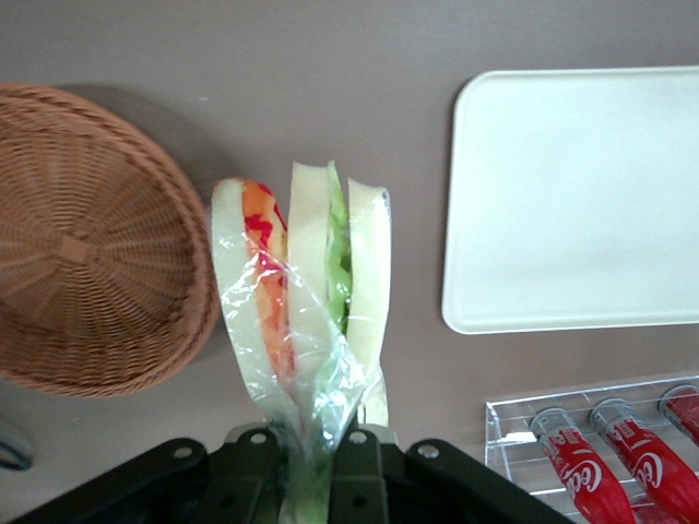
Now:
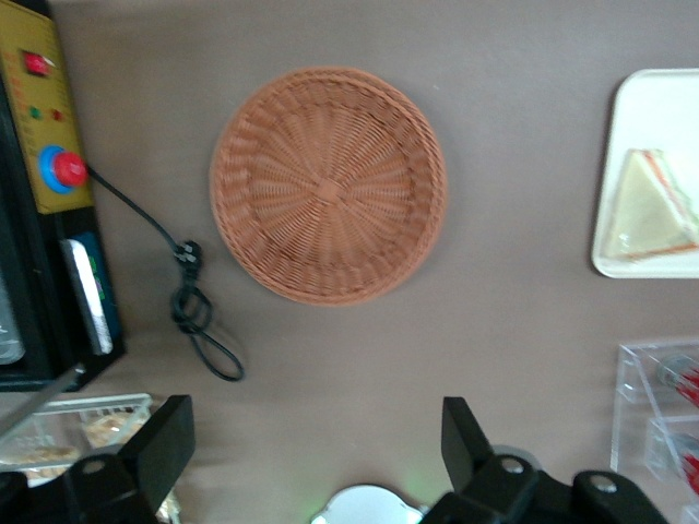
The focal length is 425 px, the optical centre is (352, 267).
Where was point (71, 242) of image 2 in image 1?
out of view
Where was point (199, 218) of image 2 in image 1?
out of view
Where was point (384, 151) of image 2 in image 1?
[140, 193]
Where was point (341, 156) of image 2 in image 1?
[78, 203]
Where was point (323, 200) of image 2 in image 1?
[70, 262]
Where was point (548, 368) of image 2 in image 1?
[404, 431]
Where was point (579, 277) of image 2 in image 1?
[430, 333]
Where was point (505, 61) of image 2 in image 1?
[296, 58]
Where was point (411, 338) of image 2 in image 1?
[232, 411]
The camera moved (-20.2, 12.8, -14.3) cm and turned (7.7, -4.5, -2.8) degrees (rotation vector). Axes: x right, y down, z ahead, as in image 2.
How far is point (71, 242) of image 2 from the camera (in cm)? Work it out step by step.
Same point in image 1: out of view, so can't triangulate
Estimated depth ≈ 50.6 cm
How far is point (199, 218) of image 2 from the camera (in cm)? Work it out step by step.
Same point in image 1: out of view, so can't triangulate
Estimated depth ≈ 59.7 cm
